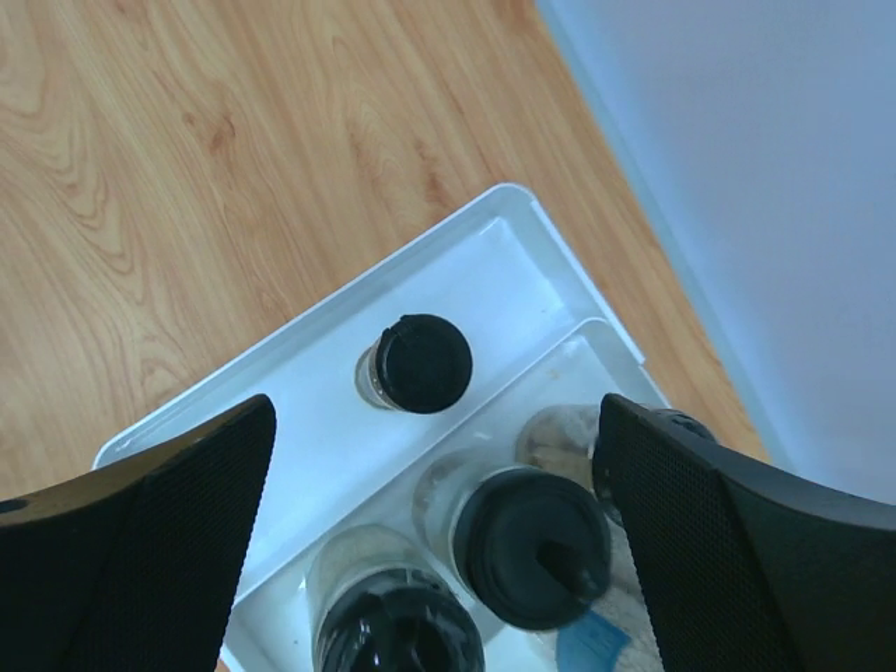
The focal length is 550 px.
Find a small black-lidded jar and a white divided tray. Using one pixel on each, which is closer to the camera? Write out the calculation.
Small black-lidded jar: at (415, 370), depth ≈ 22.0 cm
White divided tray: at (493, 269), depth ≈ 34.9 cm
Depths: 22.0 < 34.9
Closer to the camera: small black-lidded jar
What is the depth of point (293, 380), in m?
0.308
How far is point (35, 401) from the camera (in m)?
0.276
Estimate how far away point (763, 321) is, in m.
0.371
